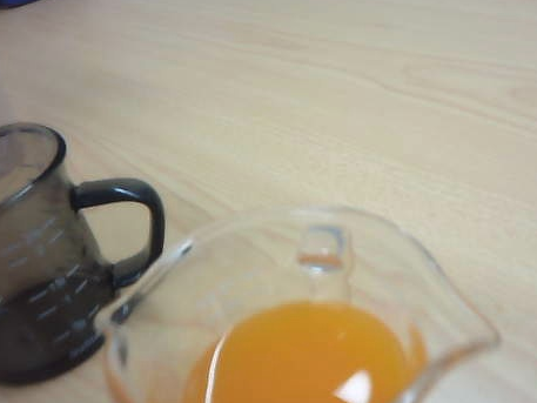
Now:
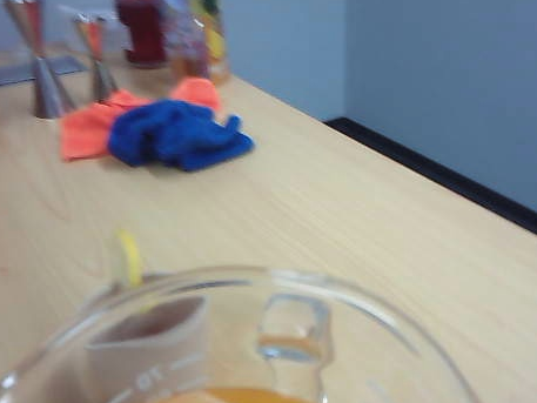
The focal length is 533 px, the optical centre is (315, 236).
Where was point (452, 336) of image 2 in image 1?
[333, 47]
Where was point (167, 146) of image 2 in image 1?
out of view
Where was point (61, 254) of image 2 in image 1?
out of view
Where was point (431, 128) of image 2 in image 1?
hidden
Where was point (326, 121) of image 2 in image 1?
hidden
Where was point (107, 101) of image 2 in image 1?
out of view
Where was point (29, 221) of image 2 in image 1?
out of view
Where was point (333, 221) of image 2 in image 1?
[187, 4]
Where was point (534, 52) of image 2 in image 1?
out of view
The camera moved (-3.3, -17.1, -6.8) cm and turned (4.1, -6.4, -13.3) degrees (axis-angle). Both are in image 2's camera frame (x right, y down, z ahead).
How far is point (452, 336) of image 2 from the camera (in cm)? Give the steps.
Match in image 1: (333, 47)
Lens distortion: small
Corrected for the turn = (333, 47) rotated by (-4.1, 6.4, 13.3) degrees = (430, 102)
Parallax in y = 102 - 336 = -234 px
Pixels from centre = 102 - 236 = -134 px
Depth = (focal length * move down - pixels from centre * move ahead) / parallax = (533 * (-17.1) - (-134) * (-6.8)) / (-234) = (-9114.3 - 911.2) / (-234) = -10025.5 / (-234) = 42.8 cm
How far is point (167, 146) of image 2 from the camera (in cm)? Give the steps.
Match in image 1: out of view, so can't triangulate
Estimated depth: about 63.6 cm
